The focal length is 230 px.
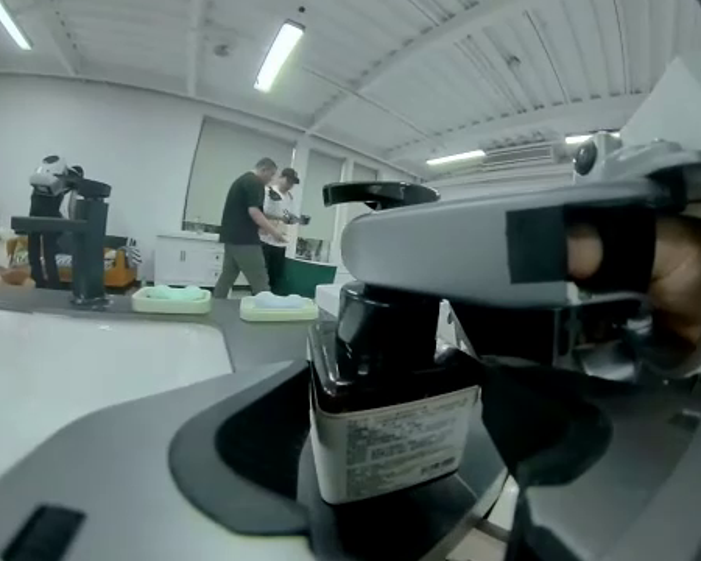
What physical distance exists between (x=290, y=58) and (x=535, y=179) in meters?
4.123

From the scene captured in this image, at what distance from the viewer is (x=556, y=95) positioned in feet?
4.983

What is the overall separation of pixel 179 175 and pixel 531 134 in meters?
5.161

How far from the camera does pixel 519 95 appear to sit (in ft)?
5.832

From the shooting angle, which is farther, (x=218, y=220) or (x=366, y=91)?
(x=218, y=220)

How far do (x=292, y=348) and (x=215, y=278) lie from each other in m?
3.157

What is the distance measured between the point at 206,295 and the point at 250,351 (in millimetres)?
175

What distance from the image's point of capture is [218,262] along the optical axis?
2938 mm

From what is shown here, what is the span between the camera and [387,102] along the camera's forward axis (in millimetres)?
2579

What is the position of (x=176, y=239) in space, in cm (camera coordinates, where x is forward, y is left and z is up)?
(259.0, 211.9, 43.5)

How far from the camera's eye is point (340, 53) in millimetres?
1823

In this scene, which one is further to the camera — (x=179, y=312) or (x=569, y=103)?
(x=569, y=103)

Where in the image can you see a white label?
(391, 430)

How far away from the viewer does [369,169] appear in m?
4.417

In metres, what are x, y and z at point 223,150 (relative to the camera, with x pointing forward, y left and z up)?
(3.099, 1.982, 1.875)

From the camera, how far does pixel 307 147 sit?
3688 mm

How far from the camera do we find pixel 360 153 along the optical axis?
4174mm

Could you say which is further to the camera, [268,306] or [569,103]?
[569,103]
